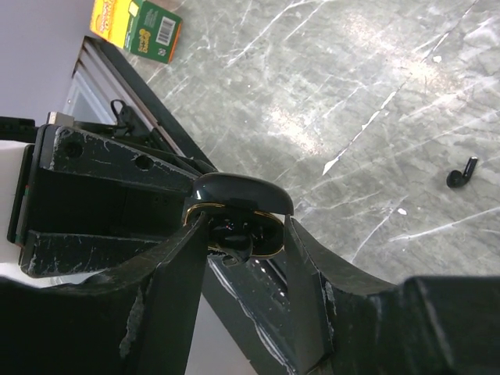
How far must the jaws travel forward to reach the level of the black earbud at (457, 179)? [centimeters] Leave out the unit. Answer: 9.3
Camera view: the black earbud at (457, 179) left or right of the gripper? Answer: right
